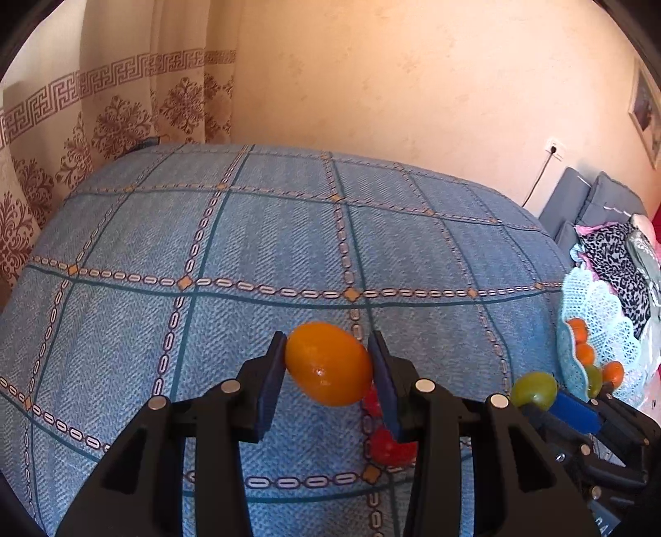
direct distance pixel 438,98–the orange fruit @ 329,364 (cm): 106.1
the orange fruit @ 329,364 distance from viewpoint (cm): 10.0
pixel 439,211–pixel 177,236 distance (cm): 31.5
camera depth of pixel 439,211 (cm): 31.7
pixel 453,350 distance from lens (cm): 17.7
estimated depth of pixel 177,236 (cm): 19.2
